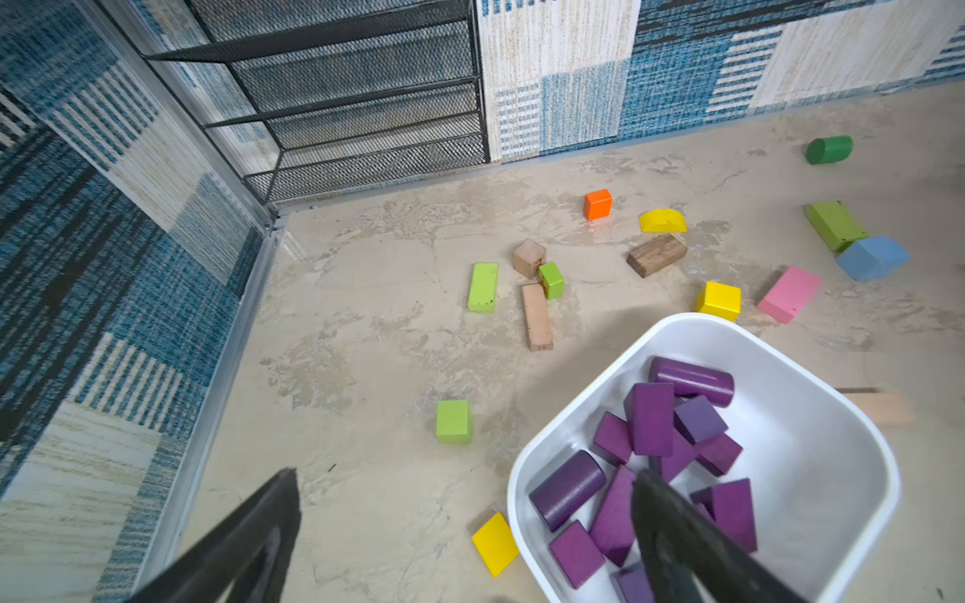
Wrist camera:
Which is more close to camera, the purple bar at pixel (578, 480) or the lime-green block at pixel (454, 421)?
The purple bar
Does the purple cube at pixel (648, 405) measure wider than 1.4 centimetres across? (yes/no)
Yes
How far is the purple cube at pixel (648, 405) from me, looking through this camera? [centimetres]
About 26.8 centimetres
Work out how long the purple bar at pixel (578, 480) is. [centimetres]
About 5.8 centimetres
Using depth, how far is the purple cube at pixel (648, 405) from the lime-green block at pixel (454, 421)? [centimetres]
About 16.4 centimetres
